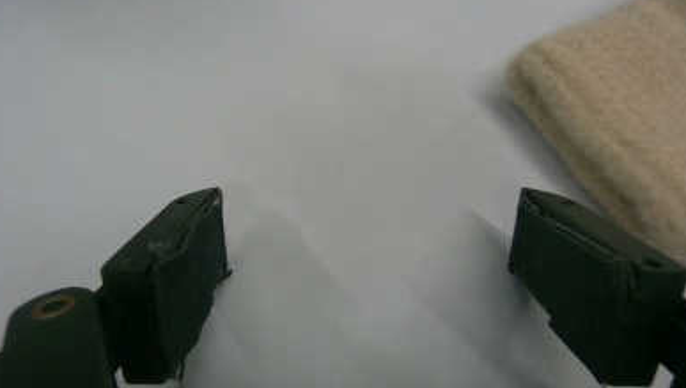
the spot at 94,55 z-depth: 14.5 cm
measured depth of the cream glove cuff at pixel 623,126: 11.1 cm
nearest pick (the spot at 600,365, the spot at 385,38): The spot at 600,365
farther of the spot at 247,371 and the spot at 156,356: The spot at 247,371
